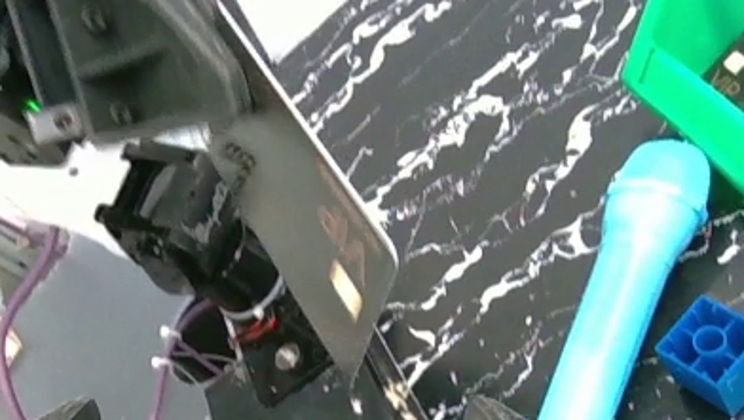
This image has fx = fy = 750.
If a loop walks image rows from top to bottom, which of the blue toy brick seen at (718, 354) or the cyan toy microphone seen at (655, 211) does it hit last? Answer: The blue toy brick.
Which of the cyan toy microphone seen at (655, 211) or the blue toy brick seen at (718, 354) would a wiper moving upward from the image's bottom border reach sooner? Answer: The blue toy brick.
